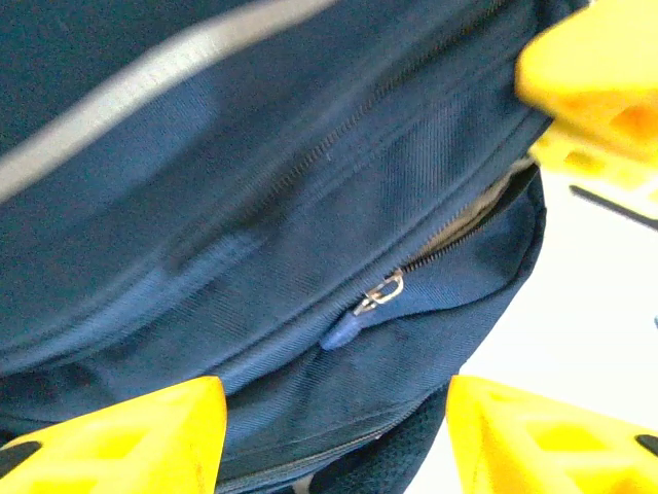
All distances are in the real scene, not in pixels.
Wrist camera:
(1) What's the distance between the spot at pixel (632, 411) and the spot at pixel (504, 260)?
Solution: 31.2 centimetres
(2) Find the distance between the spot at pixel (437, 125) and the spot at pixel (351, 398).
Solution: 10.5 centimetres
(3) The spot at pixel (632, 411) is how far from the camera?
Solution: 36.1 centimetres
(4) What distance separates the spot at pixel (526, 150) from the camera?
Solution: 11.6 centimetres
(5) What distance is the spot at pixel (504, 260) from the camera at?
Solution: 16.9 centimetres
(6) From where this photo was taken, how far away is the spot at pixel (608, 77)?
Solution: 9.1 centimetres
